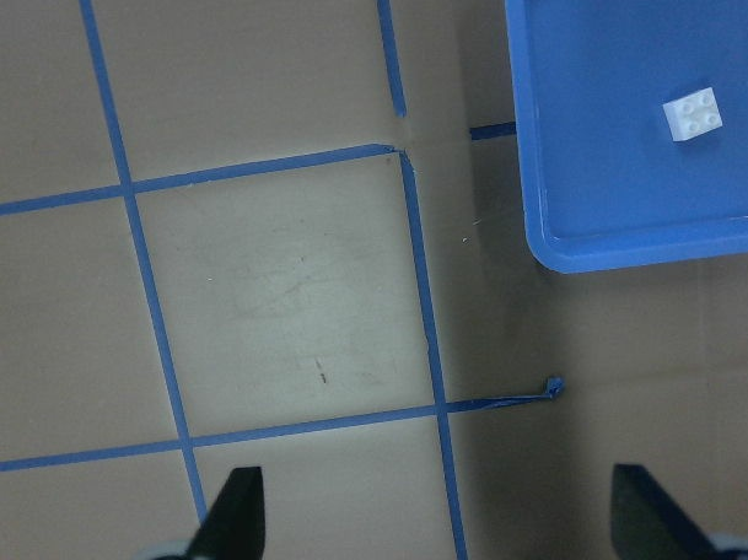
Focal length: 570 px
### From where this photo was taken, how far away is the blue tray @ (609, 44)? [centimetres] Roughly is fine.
Roughly 46 centimetres

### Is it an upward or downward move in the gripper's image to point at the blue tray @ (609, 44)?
Up

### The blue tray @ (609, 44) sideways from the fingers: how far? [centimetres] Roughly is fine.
Right: 16 centimetres

